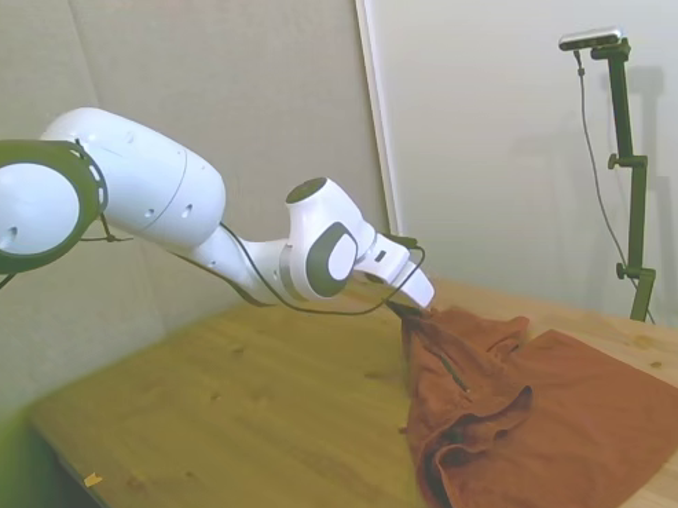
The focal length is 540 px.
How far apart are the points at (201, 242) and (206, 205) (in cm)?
5.3
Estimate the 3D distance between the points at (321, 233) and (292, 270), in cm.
6.4
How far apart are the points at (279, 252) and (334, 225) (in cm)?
8.6
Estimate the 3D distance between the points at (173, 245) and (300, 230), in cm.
18.7
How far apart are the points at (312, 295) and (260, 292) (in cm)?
8.4
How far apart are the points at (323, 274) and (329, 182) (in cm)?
14.4
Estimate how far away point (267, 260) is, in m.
0.77
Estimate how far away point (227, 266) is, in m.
0.74
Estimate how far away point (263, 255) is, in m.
0.78
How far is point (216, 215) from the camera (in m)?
0.59
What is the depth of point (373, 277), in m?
0.83
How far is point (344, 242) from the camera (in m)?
0.76
